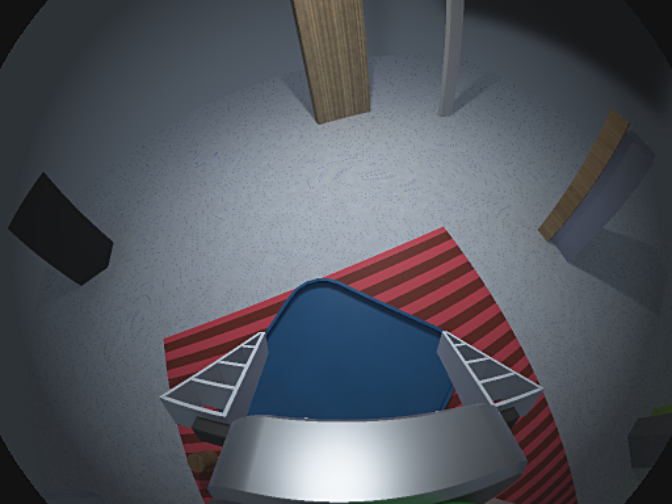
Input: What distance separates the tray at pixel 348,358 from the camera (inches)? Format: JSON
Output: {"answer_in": 11.6}
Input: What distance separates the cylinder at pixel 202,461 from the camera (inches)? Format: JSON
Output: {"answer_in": 7.6}
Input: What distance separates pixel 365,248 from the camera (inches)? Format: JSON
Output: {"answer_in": 49.9}
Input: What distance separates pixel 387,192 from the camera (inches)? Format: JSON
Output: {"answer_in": 57.7}
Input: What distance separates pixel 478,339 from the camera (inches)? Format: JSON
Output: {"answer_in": 11.1}
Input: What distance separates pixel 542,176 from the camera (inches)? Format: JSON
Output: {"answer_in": 56.0}
